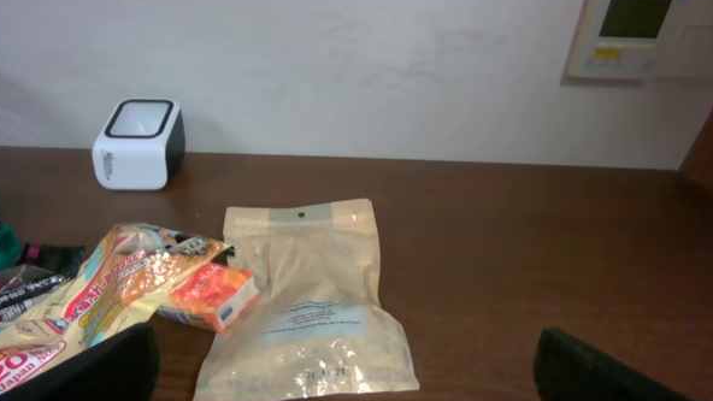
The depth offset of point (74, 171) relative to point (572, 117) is -3.2 in.
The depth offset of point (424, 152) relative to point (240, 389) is 15.8 in.
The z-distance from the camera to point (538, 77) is 23.3 in.
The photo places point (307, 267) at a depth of 13.1 in.
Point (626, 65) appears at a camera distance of 23.2 in.
